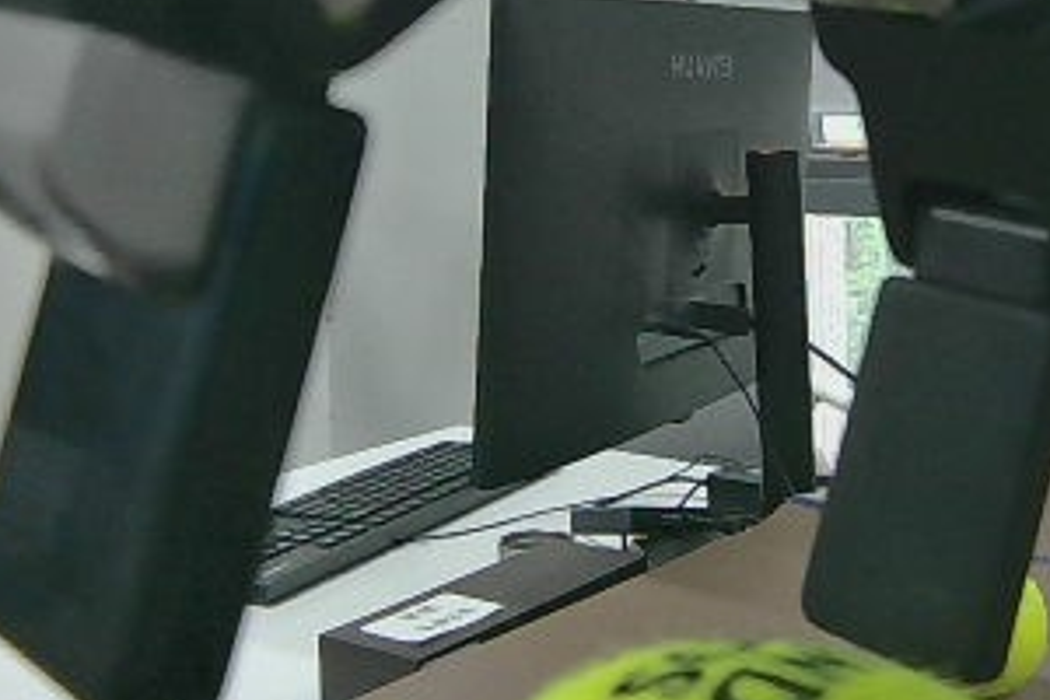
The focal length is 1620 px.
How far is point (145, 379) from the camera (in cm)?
9.8
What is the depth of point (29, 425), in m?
0.10
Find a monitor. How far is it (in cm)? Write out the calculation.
Pixel: (645, 120)
Edge pixels: (643, 430), (660, 0)
Size in pixels = sqrt((660 - 643)^2 + (430 - 0)^2) = 430 px
Actual size: about 31.4 cm
Depth = focal length * actual size / size in pixels = 1620 * 31.4 / 430 = 118.3 cm
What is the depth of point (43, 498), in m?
0.10
